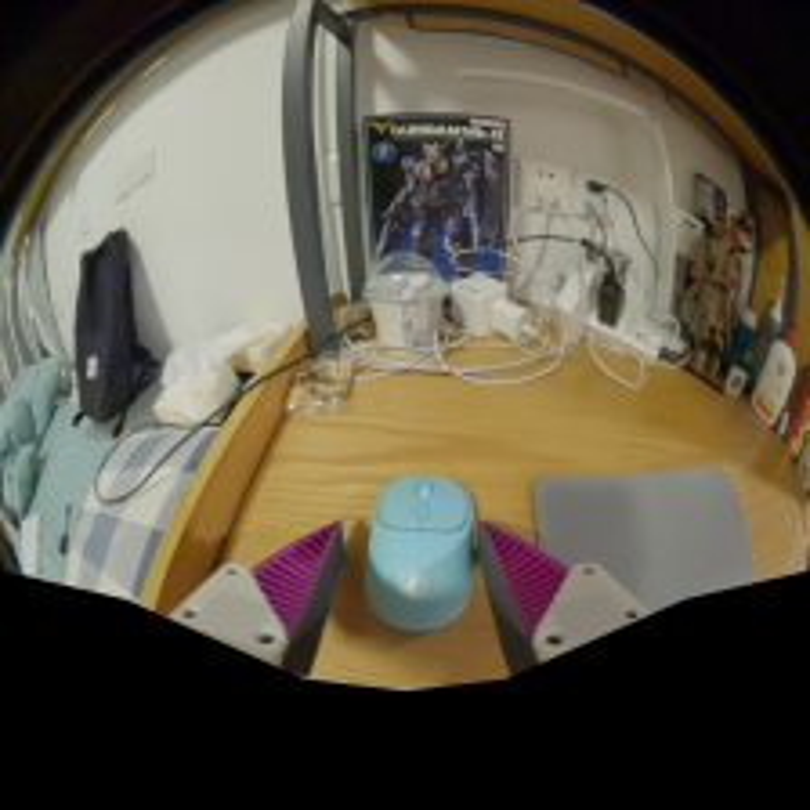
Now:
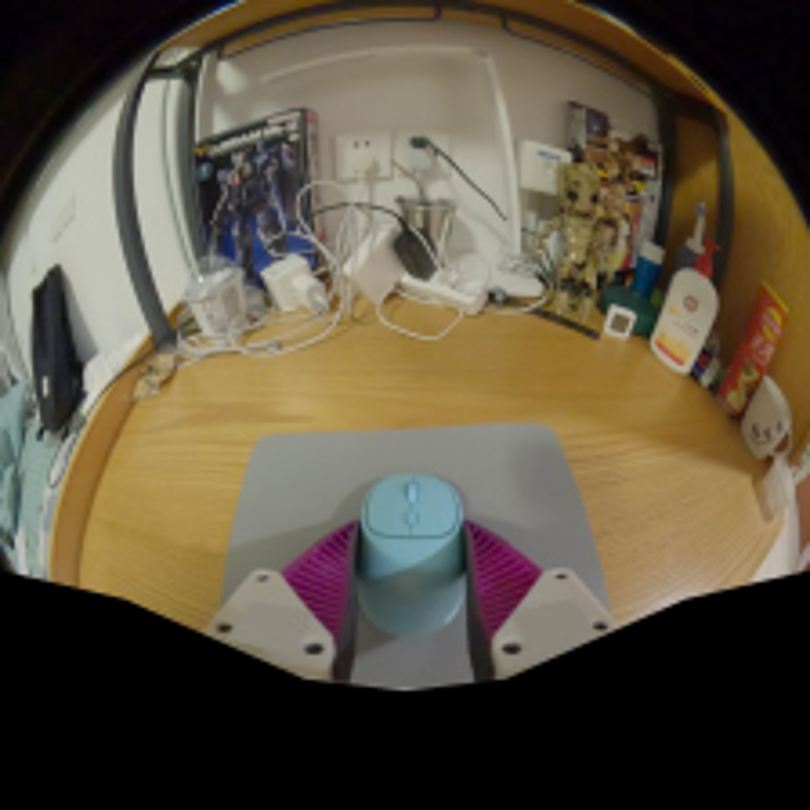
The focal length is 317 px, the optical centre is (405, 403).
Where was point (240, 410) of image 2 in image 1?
[488, 445]
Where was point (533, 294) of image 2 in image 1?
[680, 351]
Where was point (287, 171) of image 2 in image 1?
[489, 183]
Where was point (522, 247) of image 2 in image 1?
[669, 305]
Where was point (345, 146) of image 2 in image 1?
[529, 171]
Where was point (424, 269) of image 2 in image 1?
[616, 316]
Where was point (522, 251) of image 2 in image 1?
[669, 308]
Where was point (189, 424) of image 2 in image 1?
[415, 458]
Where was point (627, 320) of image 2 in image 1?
[740, 379]
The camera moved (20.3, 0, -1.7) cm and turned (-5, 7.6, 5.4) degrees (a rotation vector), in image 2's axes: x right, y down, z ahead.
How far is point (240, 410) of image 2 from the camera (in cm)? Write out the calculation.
Match in image 1: (488, 445)
Lens distortion: too large to triangulate
Estimated depth ≈ 28.7 cm
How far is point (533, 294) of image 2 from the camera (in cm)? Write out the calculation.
Match in image 1: (680, 351)
Lens distortion: too large to triangulate
Estimated depth ≈ 42.7 cm
